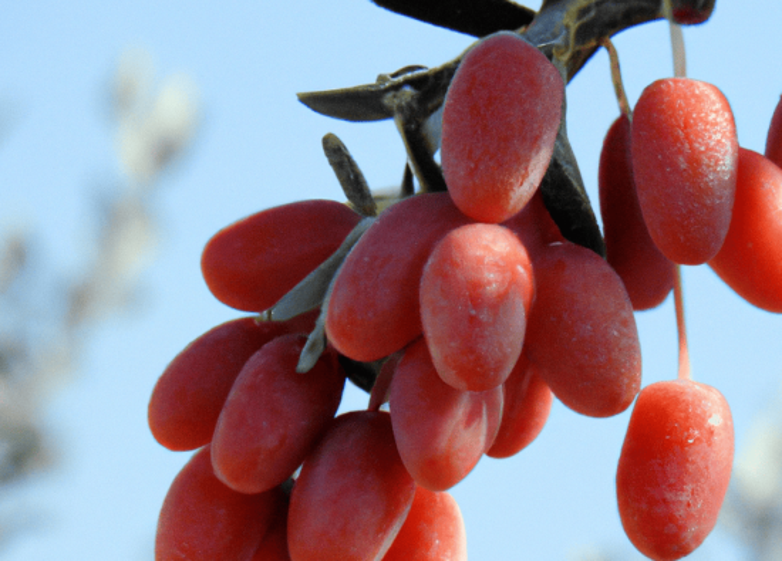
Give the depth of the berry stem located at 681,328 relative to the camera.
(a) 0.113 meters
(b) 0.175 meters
(a) 0.113 meters
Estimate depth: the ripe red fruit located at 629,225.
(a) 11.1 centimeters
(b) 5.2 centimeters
(a) 11.1 centimeters
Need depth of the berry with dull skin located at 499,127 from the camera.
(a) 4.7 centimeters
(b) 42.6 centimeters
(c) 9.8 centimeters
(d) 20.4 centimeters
(c) 9.8 centimeters
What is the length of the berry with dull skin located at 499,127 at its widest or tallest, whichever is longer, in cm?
1.4 centimeters
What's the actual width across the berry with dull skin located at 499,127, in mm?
8 millimeters
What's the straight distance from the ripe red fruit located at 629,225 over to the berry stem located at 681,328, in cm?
1.0 centimeters
